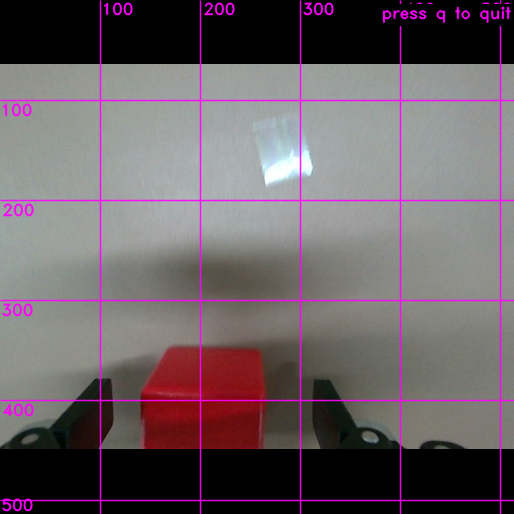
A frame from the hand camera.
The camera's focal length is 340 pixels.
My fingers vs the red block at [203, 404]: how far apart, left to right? left: 0.002 m
